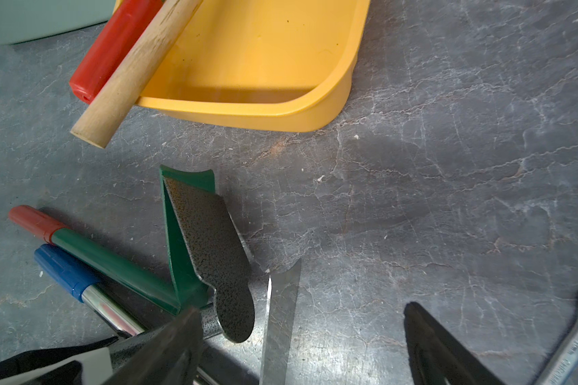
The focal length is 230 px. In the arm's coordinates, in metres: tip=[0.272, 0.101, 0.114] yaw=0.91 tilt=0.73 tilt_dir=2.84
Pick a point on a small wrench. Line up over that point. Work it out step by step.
Small wrench: at (562, 367)
Spot straight below the gripper: (339, 286)
Gap right in the image ~ 0.140 m
Gap up in the image ~ -0.038 m
Image right, in the arm's axes = (cos(yaw), sin(yaw)) = (cos(0.91), sin(0.91)) = (0.614, 0.790)
Image up, in the arm's axes = (-sin(yaw), cos(yaw)) = (-0.790, 0.614)
Move = gap right * image right + gap up * image up = 0.140 * (0.614, 0.790) + (-0.038) * (-0.790, 0.614) = (0.116, 0.087) m
Goal = tip + move = (0.272, 0.101) + (0.116, 0.087) = (0.388, 0.188) m
Distance to move = sqrt(0.116**2 + 0.087**2) = 0.145 m
Already lined up (within 0.02 m)? 0.145 >= 0.02, so no
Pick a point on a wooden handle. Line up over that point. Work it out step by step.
Wooden handle: at (101, 119)
Spot straight below the gripper: (339, 286)
Gap right in the image ~ -0.167 m
Gap up in the image ~ 0.120 m
Image right, in the arm's axes = (cos(yaw), sin(yaw)) = (cos(0.91), sin(0.91)) = (0.614, 0.790)
Image up, in the arm's axes = (-sin(yaw), cos(yaw)) = (-0.790, 0.614)
Move = gap right * image right + gap up * image up = -0.167 * (0.614, 0.790) + 0.120 * (-0.790, 0.614) = (-0.197, -0.058) m
Goal = tip + move = (0.272, 0.101) + (-0.197, -0.058) = (0.075, 0.043) m
Distance to move = sqrt((-0.197)**2 + (-0.058)**2) = 0.205 m
Already lined up (within 0.02 m)? 0.205 >= 0.02, so no
